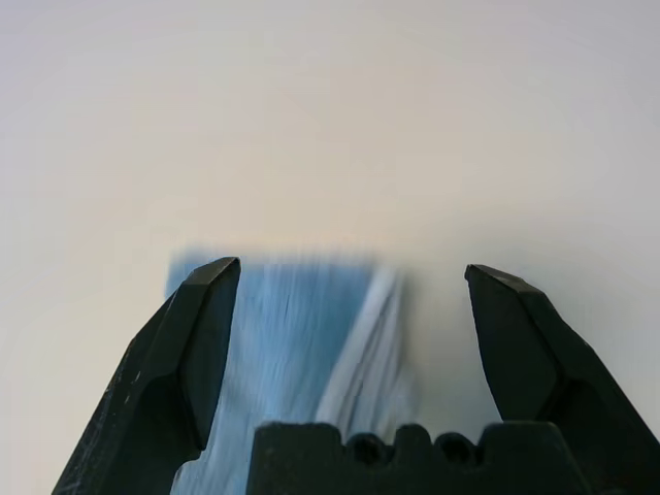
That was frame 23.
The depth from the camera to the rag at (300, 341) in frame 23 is 19.9 cm.
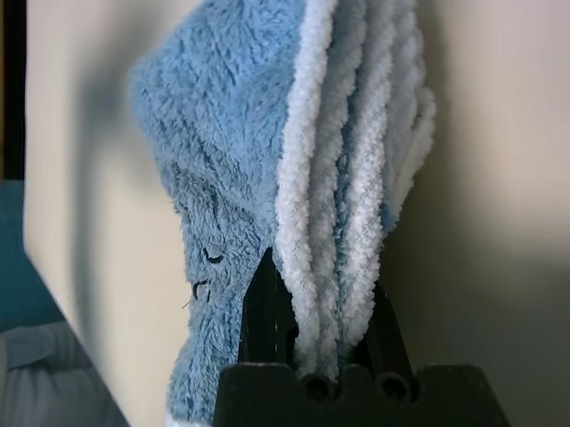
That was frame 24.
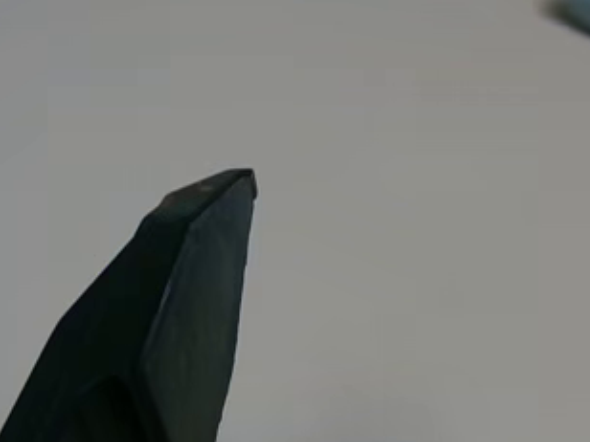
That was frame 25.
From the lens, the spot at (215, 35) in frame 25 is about 40.5 cm away.
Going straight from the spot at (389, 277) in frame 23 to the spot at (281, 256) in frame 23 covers 5.9 cm.
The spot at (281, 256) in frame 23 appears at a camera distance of 21.8 cm.
